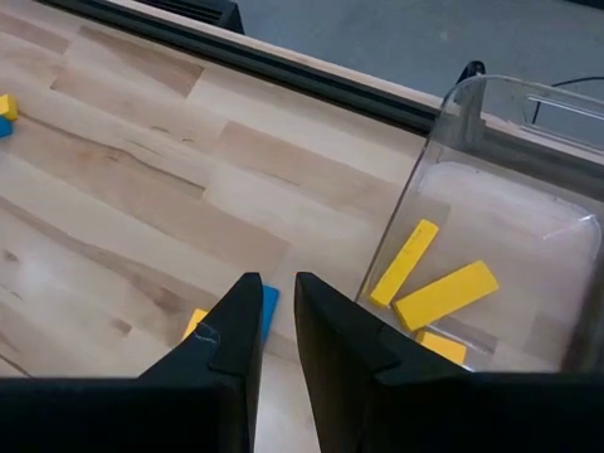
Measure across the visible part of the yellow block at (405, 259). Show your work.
Physical size ≈ 7.6 cm
Edge pixels: (377, 302), (431, 223)
Apparent size = √((431 - 377)² + (302 - 223)²) = 96 px
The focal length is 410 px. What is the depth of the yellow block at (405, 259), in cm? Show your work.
Distance = focal length × physical size / apparent size = 410 × 7.6 / 96 = 32.5 cm
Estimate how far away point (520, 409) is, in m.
0.035
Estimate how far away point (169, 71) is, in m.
0.442
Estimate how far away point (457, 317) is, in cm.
32.6
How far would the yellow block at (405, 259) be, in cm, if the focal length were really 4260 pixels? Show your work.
Distance = focal length × physical size / apparent size = 4260 × 7.6 / 96 = 337.2 cm
